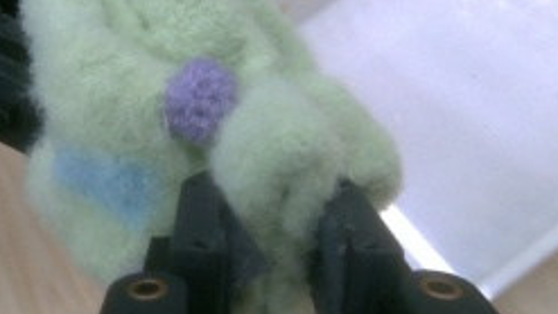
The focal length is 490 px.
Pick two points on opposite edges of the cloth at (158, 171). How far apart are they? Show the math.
True size ≈ 7.0 cm
Edge pixels: (88, 271), (274, 6)
Size in pixels = √((274 − 88)² + (271 − 6)²) = 324 px
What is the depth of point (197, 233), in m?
0.074
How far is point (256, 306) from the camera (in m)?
0.091
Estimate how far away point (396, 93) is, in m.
0.272
